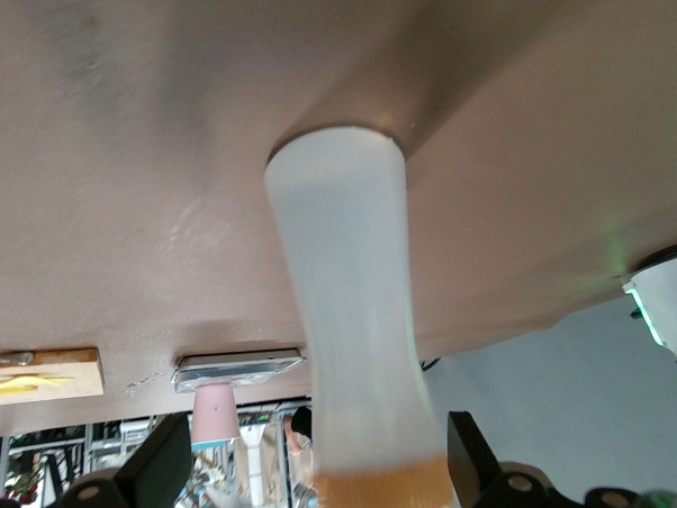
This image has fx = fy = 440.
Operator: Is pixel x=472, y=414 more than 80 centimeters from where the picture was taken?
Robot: yes
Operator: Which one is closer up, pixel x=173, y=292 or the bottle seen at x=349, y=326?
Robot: bottle seen at x=349, y=326
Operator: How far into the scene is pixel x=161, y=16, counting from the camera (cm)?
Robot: 13.0
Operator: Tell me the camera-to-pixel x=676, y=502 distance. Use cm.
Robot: 14.5
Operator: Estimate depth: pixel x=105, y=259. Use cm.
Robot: 28.6
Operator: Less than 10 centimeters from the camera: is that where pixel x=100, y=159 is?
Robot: no
